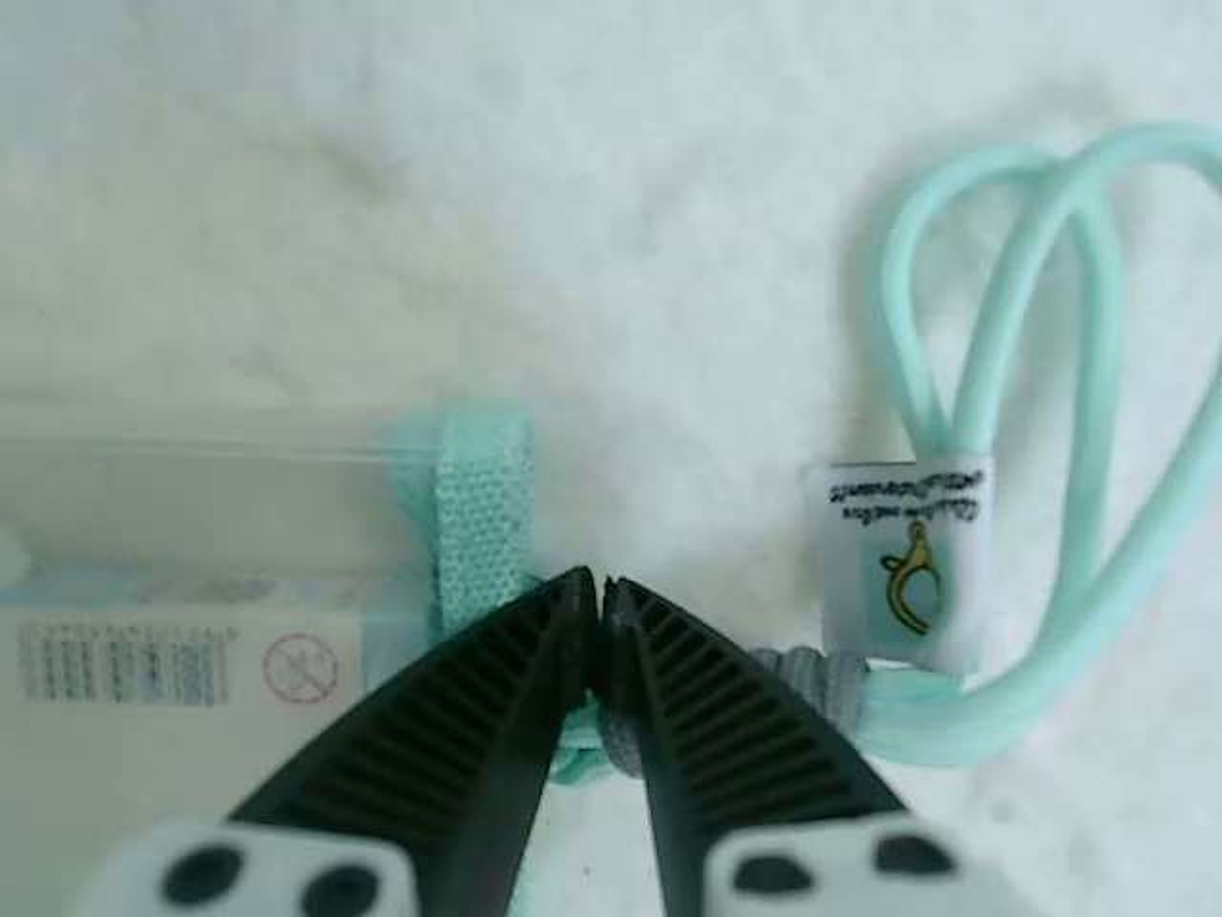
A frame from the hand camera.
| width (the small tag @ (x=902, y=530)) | 27 millimetres |
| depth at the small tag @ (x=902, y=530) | 142 millimetres |
